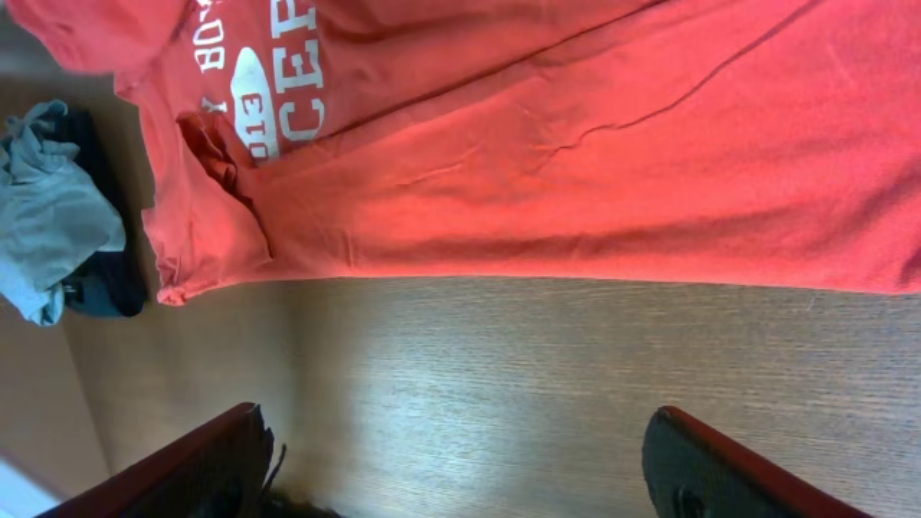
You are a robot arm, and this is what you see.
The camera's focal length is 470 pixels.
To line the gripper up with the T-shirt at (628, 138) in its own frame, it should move 8.3 cm to the right and 2.9 cm up.
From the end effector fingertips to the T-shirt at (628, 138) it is 18.2 cm.
